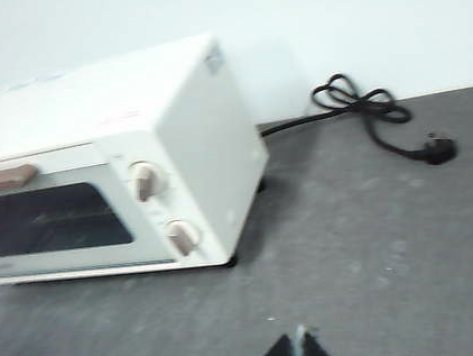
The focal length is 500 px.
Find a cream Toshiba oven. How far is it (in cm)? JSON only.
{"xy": [118, 165], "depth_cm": 48.1}
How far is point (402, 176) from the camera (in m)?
0.623
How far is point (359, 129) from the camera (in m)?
0.731
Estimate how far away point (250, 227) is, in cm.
63.9
